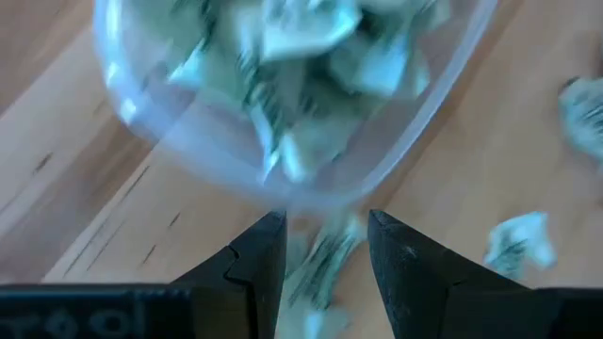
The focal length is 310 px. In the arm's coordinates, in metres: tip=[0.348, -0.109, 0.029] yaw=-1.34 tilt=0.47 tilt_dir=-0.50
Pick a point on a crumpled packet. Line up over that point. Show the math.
Crumpled packet: at (320, 268)
Going straight down, the gripper lands at: (305, 214)
Error right in the image ≈ 0.004 m
Error up in the image ≈ -0.023 m
Image right, in the arm's axes = (cos(yaw), sin(yaw)) = (cos(-1.34), sin(-1.34)) = (0.229, -0.973)
Image up, in the arm's axes = (-sin(yaw), cos(yaw)) = (0.973, 0.229)
Move = error right · image right + error up · image up = 0.004 · (0.229, -0.973) + (-0.023) · (0.973, 0.229) = (-0.021, -0.009) m
New position = tip + move = (0.348, -0.109) + (-0.021, -0.009) = (0.327, -0.118) m
Length of the move = √((-0.021)² + (-0.009)²) = 0.023 m
Lined up before moving (within 0.02 m)? 0.023 ≥ 0.02, so no
